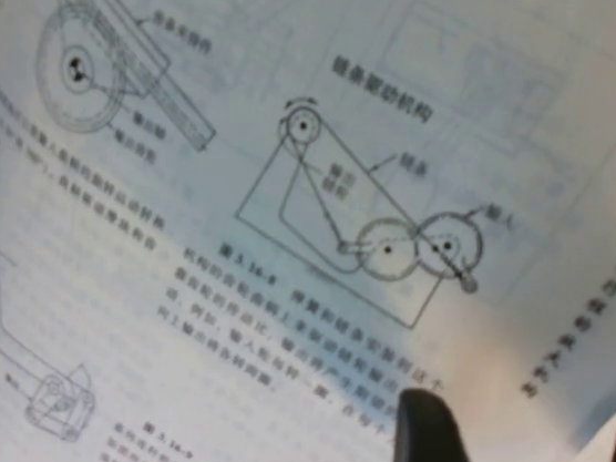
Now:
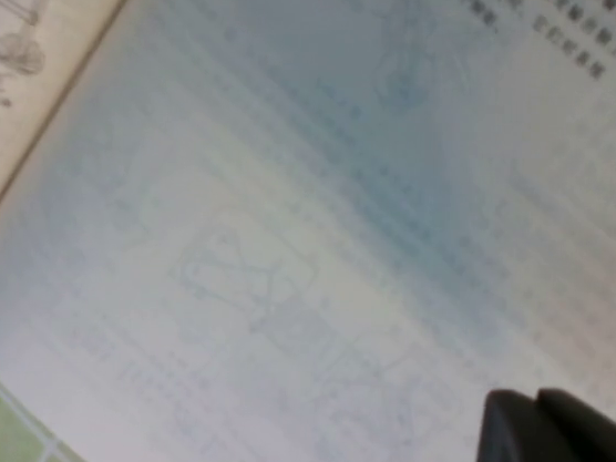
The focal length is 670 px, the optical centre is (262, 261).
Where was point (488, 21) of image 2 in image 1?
out of view
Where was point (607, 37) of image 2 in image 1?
out of view
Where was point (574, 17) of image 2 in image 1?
out of view
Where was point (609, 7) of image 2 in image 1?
out of view
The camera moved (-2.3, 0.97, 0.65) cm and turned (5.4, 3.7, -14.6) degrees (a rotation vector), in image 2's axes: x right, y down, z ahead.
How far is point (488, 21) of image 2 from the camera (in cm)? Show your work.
Match in image 1: out of view, so can't triangulate
Depth: about 15.2 cm
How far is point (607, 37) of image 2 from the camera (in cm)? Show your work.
Match in image 1: out of view, so can't triangulate
Depth: about 14.5 cm
